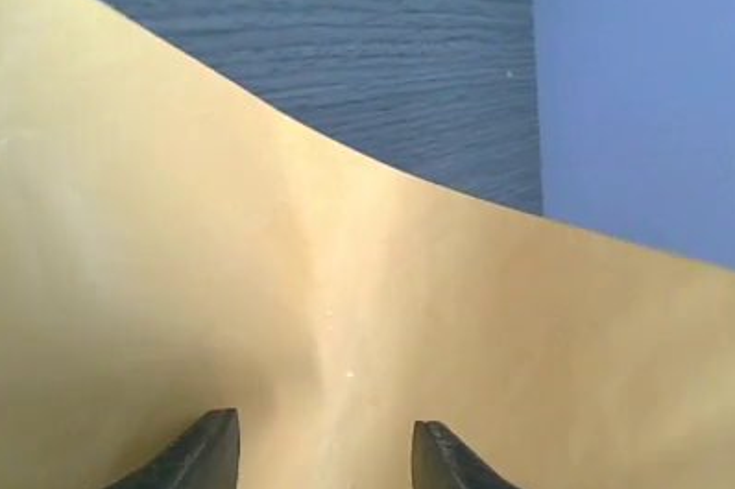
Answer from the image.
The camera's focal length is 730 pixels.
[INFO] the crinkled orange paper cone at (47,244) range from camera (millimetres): 126
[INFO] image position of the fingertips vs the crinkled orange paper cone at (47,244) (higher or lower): lower
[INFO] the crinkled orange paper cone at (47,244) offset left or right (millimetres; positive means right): -48
